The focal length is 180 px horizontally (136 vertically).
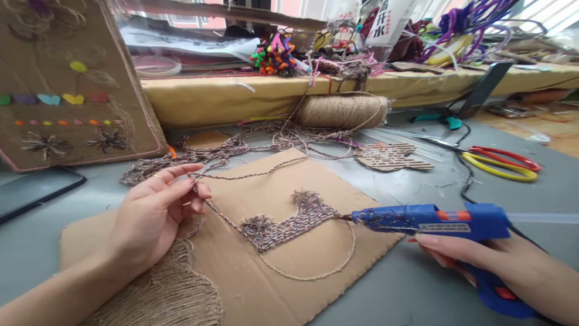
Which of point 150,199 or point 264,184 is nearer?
point 150,199

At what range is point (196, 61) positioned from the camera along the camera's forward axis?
1.192 ft

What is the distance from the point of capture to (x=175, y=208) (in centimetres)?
18.2

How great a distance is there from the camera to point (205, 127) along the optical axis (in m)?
0.374

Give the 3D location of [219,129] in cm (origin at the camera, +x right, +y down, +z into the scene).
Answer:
(-14.8, -9.2, 36.9)

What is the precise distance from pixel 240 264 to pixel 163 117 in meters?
0.320

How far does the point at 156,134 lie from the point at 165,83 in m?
0.102

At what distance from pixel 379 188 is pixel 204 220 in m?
0.249

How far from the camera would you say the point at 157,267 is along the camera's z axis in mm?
152

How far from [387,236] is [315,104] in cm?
29.7

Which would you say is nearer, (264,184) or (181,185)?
(181,185)

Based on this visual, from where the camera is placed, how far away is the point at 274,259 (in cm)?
17.6

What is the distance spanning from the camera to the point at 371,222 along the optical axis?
0.189m

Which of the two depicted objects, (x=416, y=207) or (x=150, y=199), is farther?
(x=416, y=207)

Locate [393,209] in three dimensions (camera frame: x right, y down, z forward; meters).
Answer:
(0.093, 0.057, 0.182)

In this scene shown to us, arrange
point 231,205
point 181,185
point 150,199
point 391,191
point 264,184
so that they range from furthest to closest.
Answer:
point 391,191 → point 264,184 → point 231,205 → point 181,185 → point 150,199

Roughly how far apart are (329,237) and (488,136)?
54.3cm

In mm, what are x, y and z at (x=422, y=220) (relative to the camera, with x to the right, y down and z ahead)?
(107, 64, 166)

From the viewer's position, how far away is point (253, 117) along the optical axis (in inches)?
15.68

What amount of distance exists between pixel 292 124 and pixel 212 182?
0.782 ft

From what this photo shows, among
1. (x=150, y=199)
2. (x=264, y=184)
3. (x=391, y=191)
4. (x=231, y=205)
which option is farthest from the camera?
(x=391, y=191)

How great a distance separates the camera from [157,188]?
16.1 cm

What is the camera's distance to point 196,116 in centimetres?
32.9
